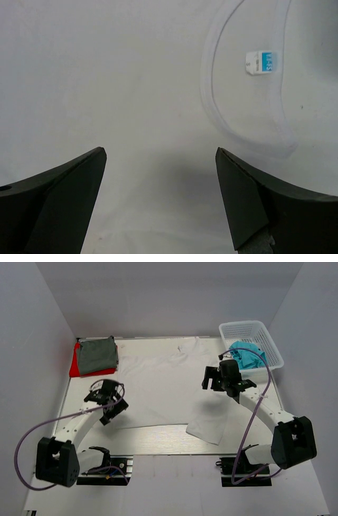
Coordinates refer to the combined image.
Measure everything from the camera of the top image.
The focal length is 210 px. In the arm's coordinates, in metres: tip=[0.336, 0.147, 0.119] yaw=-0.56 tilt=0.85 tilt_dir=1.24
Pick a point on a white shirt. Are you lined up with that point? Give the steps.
White shirt: at (105, 79)
Going straight down, the gripper lands at: (185, 139)
Gap right in the image ≈ -0.103 m
Gap up in the image ≈ 0.072 m
Image right, in the arm's axes = (cos(yaw), sin(yaw)) = (cos(-0.56), sin(-0.56)) = (0.847, -0.531)
Image up, in the arm's axes = (-sin(yaw), cos(yaw)) = (0.531, 0.847)
Move = gap right * image right + gap up * image up = -0.103 * (0.847, -0.531) + 0.072 * (0.531, 0.847) = (-0.049, 0.116) m
Target = tip + move = (0.336, 0.147) + (-0.049, 0.116) = (0.287, 0.263) m
Distance to move = sqrt((-0.049)^2 + 0.116^2) = 0.126 m
Lined up (within 0.02 m)? 0.126 >= 0.02, so no
